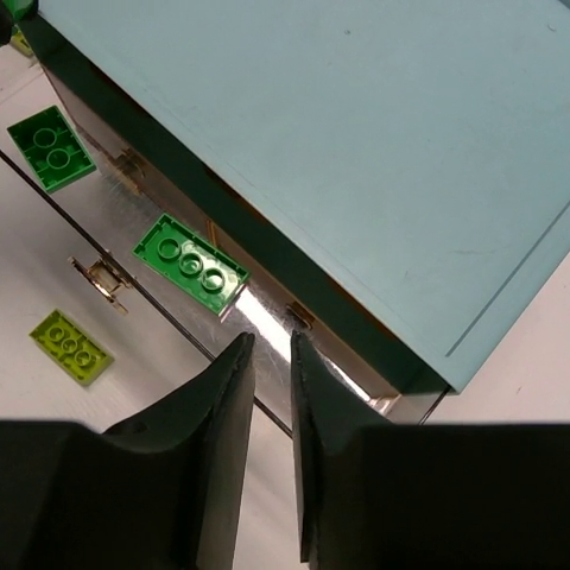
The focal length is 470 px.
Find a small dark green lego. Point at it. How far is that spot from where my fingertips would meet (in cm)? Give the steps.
Where the fingertips would meet: at (272, 343), depth ≈ 14.9 cm
Small dark green lego: at (56, 154), depth ≈ 27.4 cm
Ahead = object depth − fingertip depth = 27.4 − 14.9 = 12.5 cm
Right of the fingertips ≈ -13.4 cm
Down from the fingertips ≈ -9.8 cm
Straight-line distance = √(ahead² + right² + down²) = √(12.5² + (-13.4)² + (-9.8)²) = 20.8 cm
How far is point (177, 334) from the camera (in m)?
0.430
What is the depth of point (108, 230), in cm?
44.8
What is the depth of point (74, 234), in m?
0.443
